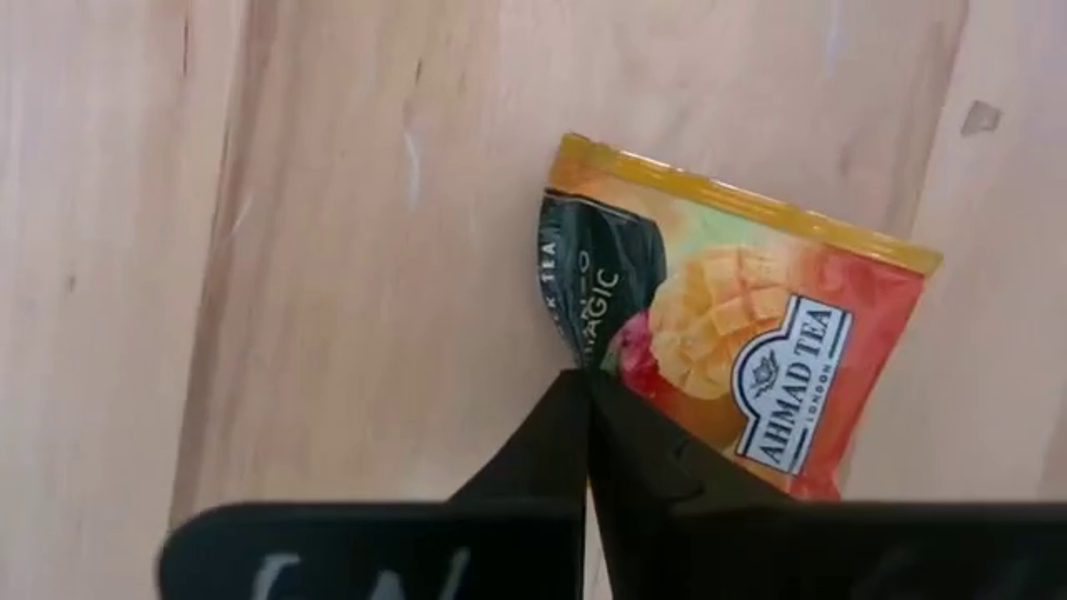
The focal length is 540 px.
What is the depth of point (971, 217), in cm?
10.9
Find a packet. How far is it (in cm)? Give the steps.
Location: (731, 299)
Opposite edges: (539, 268), (875, 377)
Span in pixels = √((875 − 539)² + (377 − 268)²) = 353 px
Actual span ≈ 6.5 cm
Depth = focal length × actual span ÷ span in pixels = 540 × 6.5 ÷ 353 = 9.9 cm
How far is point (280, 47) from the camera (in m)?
0.094
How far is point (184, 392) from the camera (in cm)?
10.0
